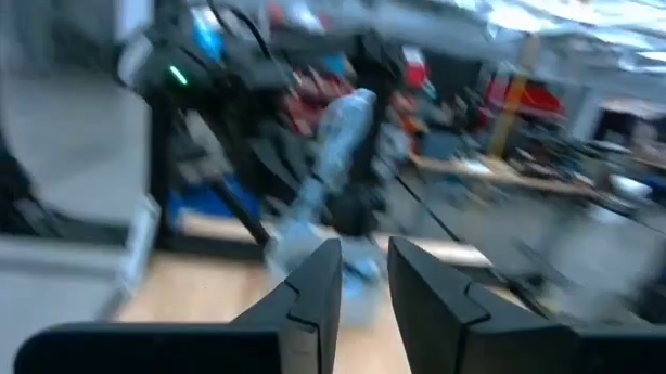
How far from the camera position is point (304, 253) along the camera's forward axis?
0.62m

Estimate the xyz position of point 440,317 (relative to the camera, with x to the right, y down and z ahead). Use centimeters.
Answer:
(2.1, 2.5, 6.6)

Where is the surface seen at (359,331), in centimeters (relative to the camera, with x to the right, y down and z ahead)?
(4.2, 22.8, 54.7)

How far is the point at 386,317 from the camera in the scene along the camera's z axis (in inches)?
23.41

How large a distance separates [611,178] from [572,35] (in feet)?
8.62

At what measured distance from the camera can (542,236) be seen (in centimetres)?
353.3

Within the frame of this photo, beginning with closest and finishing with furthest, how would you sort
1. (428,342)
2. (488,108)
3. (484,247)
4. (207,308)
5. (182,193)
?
1. (428,342)
2. (207,308)
3. (182,193)
4. (484,247)
5. (488,108)

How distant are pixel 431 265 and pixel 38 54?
5.50 meters

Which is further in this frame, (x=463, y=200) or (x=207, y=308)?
(x=463, y=200)

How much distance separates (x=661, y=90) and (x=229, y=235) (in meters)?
5.77

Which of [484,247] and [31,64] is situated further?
[31,64]

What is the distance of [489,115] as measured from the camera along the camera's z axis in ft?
13.08

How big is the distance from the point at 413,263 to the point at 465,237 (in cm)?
340.2

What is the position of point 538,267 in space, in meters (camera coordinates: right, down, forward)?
(1.696, 0.663, 2.856)

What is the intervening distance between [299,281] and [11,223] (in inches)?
28.88

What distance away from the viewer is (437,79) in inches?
167.83

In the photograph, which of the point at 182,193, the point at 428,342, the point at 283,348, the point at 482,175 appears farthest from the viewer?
the point at 482,175

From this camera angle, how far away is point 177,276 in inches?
23.33

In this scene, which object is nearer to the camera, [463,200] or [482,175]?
[482,175]

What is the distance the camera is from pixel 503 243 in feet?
10.61

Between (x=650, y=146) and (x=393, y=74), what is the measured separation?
16.153 ft

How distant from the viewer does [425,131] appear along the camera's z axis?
2266 millimetres

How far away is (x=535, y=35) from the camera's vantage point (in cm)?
421.4
